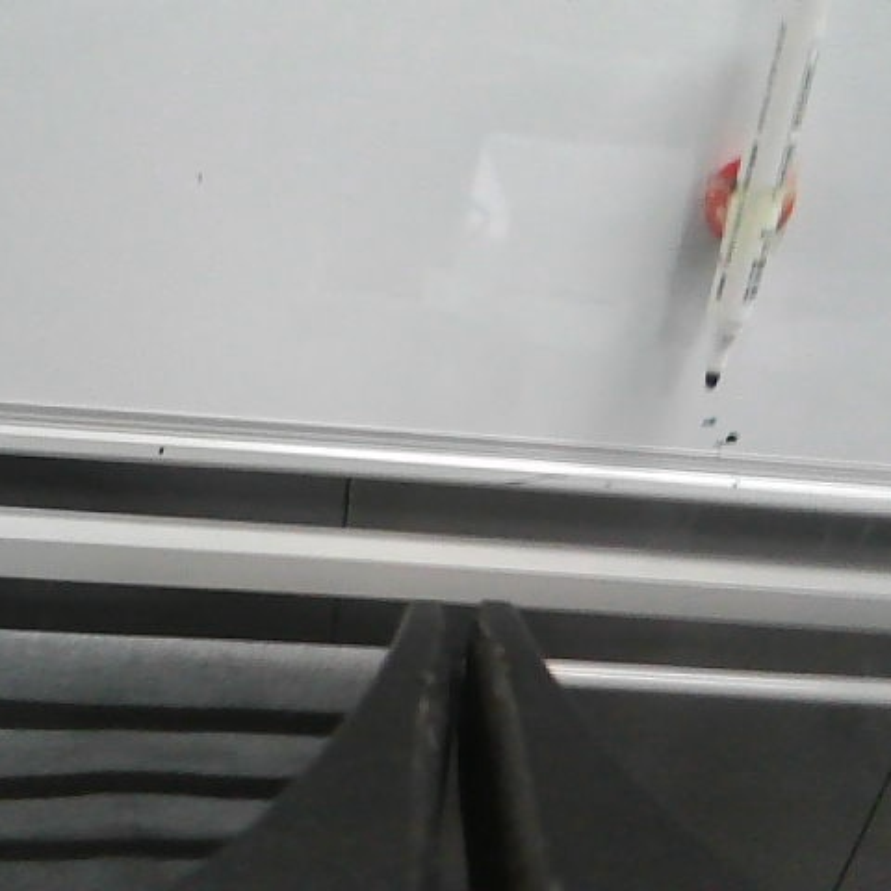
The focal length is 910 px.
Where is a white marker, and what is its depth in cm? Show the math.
Location: (754, 208)
Endpoints: (738, 187), (783, 197)
Span in the image = √((783 - 738)² + (197 - 187)²) = 46 px
Real span ≈ 1.4 cm
Depth = focal length · real span / span in the image = 910 · 1.4 / 46 = 27.7 cm
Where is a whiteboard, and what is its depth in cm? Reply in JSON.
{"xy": [379, 214], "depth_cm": 29.9}
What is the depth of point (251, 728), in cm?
39.4
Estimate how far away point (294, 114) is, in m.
0.283
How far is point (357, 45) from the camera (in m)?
0.276
